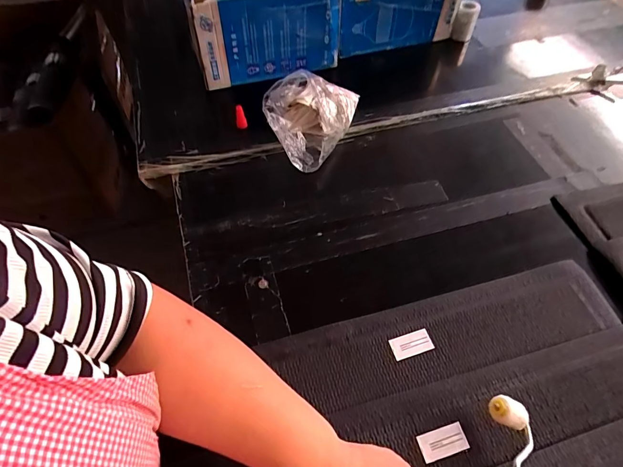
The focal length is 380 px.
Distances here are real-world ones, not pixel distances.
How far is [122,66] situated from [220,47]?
1.002 metres

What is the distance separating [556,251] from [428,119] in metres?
0.317

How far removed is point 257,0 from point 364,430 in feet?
2.435

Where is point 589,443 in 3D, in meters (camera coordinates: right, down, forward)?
(0.286, 0.217, 0.392)

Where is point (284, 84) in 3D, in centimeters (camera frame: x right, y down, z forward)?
(-4.6, -25.6, 65.2)

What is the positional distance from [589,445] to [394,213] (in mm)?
352

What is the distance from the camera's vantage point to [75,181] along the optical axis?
46.02 inches

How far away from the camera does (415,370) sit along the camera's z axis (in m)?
0.443

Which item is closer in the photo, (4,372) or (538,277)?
(4,372)

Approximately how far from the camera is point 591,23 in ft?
3.014

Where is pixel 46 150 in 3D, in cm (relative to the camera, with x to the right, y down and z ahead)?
(-76.1, -23.8, 109.7)

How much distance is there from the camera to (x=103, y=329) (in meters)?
0.278

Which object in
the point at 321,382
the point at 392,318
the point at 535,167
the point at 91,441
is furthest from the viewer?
the point at 535,167

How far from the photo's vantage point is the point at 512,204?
1.947 feet

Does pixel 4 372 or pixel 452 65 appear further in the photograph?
pixel 452 65

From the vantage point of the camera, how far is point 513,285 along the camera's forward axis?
50.6 cm

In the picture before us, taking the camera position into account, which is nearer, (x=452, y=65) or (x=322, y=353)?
(x=322, y=353)

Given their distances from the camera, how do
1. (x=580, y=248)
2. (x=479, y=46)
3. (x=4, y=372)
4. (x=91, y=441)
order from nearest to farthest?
(x=4, y=372) → (x=91, y=441) → (x=580, y=248) → (x=479, y=46)

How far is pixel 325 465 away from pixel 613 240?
0.512 m

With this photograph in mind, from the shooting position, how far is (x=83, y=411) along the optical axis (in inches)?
8.34

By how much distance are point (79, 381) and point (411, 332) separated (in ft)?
1.183

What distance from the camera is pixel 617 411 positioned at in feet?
1.349

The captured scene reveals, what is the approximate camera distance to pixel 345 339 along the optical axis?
46.1 centimetres
